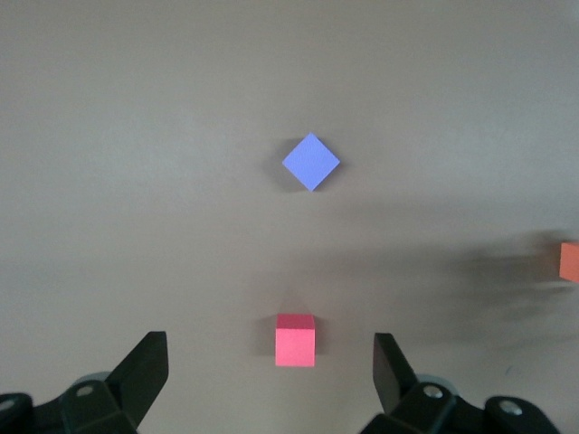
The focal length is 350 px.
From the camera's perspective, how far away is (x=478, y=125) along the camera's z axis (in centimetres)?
55.6

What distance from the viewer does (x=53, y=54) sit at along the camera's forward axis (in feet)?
1.751

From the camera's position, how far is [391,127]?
21.85 inches

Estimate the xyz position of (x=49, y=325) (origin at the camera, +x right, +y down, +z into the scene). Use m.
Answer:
(-0.411, 0.178, 0.588)

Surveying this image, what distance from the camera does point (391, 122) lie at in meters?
0.554

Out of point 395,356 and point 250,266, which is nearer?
point 395,356

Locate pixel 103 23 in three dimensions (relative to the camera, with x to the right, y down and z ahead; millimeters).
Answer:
(-287, -302, 529)

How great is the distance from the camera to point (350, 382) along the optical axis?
1.996 feet

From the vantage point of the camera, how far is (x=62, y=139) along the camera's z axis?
55.0cm

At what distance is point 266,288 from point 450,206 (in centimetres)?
33.1

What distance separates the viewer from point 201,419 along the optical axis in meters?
0.615

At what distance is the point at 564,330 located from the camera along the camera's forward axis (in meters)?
0.601

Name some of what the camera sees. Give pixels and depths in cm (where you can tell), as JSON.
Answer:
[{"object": "pinkish-red cube", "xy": [296, 340], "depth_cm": 53.5}, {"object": "orange block", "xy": [570, 262]}, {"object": "purple cube", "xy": [309, 162], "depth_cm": 50.4}]

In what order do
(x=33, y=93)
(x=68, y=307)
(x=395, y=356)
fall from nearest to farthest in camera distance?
(x=395, y=356), (x=33, y=93), (x=68, y=307)

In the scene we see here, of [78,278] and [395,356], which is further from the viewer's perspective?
[78,278]

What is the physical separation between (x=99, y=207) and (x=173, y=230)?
0.123 m

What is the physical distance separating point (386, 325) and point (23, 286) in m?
0.612

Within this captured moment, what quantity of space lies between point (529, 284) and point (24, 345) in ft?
2.836
